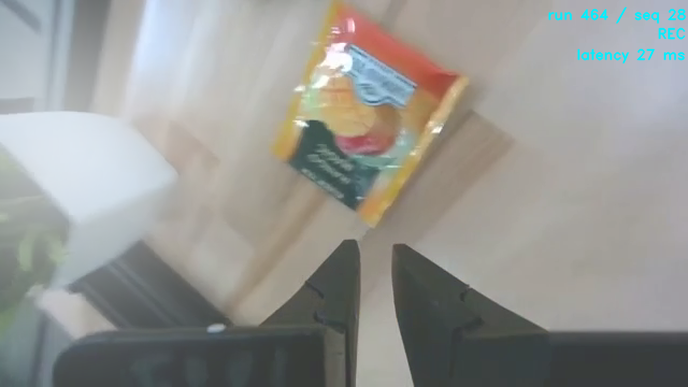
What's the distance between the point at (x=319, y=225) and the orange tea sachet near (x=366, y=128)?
Somewhere around 6.5 cm.
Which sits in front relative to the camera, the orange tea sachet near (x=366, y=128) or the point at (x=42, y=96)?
The orange tea sachet near (x=366, y=128) is closer to the camera.
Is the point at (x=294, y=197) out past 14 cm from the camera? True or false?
true
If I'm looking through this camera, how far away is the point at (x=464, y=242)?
The camera is 18.1 cm from the point at (x=464, y=242).
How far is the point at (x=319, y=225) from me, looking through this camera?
I'd estimate 21.0 cm.
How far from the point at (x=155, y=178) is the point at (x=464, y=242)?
They're about 17.7 cm apart.
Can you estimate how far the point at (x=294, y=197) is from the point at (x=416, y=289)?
Close to 14.1 cm.
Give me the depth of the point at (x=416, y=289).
That's 8.0 cm.
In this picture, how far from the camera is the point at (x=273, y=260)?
Its depth is about 22.8 cm.
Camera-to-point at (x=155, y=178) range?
It's 20.0 cm away.
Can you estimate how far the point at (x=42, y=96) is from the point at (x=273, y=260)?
Just about 21.4 cm.
